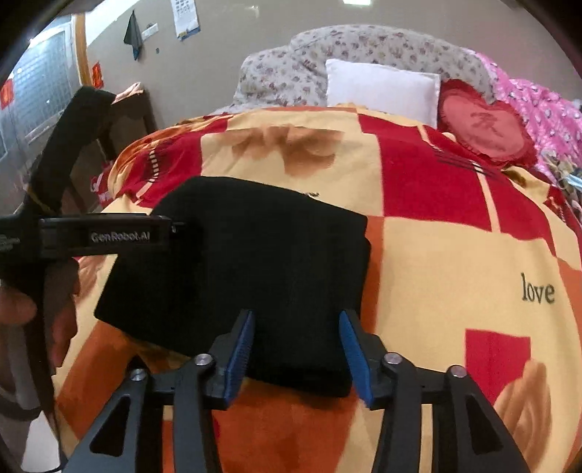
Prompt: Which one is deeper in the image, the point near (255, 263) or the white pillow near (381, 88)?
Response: The white pillow

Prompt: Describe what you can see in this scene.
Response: A black gripper is reaching over a bed covered with a red, cream and orange patterned bedspread, where a piece of dark fabric is lying. Pillows and a red cushion are at the far end of the bed, and part of a hand is visible at the left edge.

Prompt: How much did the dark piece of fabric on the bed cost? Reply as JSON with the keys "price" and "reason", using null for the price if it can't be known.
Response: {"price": null, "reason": "The photo doesn't show what the fabric cost."}

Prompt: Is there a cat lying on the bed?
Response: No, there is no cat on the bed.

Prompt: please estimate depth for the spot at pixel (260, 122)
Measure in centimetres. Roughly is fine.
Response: 39cm

